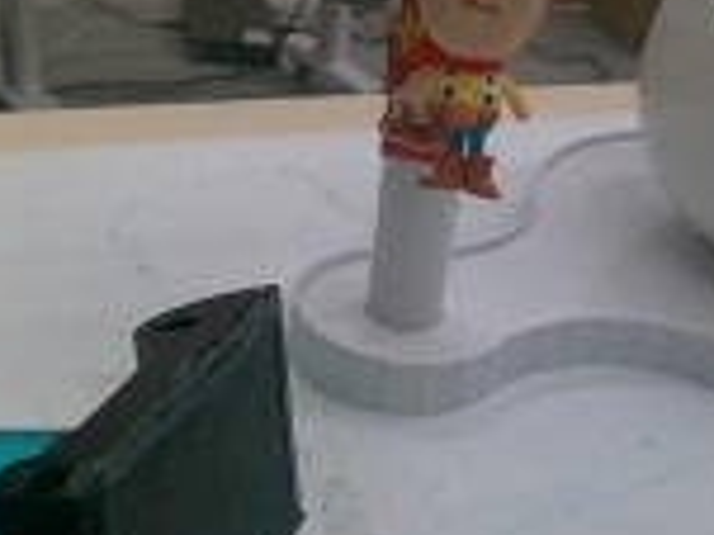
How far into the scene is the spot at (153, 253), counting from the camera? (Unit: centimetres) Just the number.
31.8
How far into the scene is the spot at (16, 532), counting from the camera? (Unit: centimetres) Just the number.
7.2
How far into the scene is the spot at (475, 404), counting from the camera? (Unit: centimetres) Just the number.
26.8
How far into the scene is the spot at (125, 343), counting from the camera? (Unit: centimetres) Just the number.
27.8
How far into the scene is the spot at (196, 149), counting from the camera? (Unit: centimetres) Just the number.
38.1
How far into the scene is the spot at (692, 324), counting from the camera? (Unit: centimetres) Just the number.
28.7
